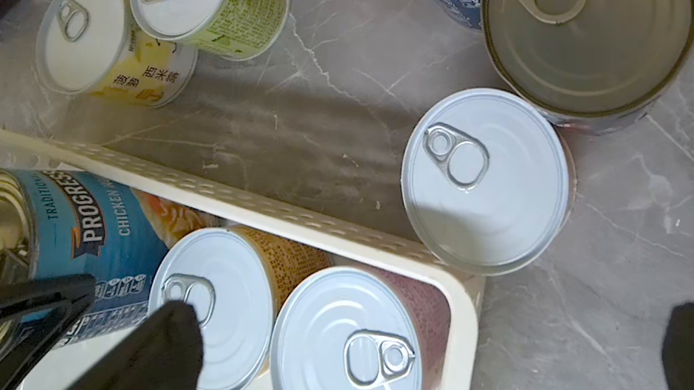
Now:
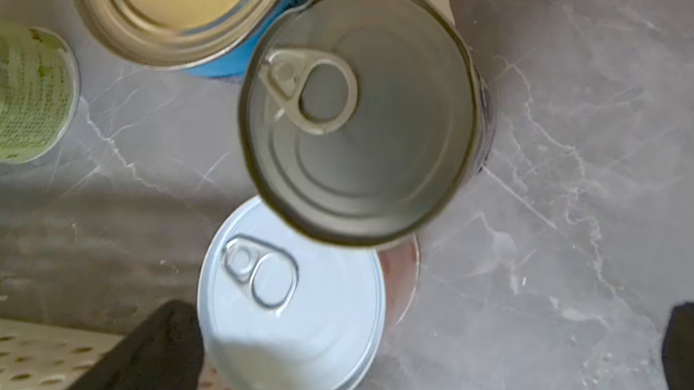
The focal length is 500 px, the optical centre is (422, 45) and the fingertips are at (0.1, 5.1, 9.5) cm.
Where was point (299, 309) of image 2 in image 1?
[486, 190]
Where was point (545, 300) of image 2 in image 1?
out of view
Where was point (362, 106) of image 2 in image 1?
[590, 6]
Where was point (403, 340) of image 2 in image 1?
[554, 256]
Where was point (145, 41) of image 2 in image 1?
out of view
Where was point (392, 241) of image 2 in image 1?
[602, 117]
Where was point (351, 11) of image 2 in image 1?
out of view
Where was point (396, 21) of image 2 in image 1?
out of view
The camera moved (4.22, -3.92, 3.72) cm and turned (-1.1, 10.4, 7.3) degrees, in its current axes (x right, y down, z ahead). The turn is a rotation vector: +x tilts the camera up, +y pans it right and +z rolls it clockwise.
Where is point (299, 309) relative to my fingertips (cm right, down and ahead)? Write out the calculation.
Same point in image 1: (486, 190)
Lens distortion: small
With the camera's turn undone = (486, 190) rotated by (1.1, -10.4, -7.3) degrees = (412, 175)
Parallax in y = 175 - 309 = -134 px
Pixels from centre = 175 - 45 = 130 px
Depth = (focal length * move down - pixels from centre * move ahead) / parallax = (500 * (-3.92) - 130 * 3.72) / (-134) = (-1960 - 483.6) / (-134) = -2443.6 / (-134) = 18.2 cm
Right of the camera ≈ -4.5 cm
Down from the camera ≈ 9.0 cm
Offset = (right, down, depth) - fingertips = (-4.5, 9.0, 18.2) - (0.1, 5.1, 9.5) = (-4.6, 3.9, 8.7) cm
Is that point where the fingertips would close? no
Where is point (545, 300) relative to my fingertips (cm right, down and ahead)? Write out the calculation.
Same point in image 1: out of view, so can't triangulate
Depth ≈ 23.1 cm
Right of the camera ≈ 5.7 cm
Down from the camera ≈ 11.0 cm
Offset = (right, down, depth) - fingertips = (5.7, 11.0, 23.1) - (0.1, 5.1, 9.5) = (5.6, 5.9, 13.6) cm
Is that point where the fingertips would close? no
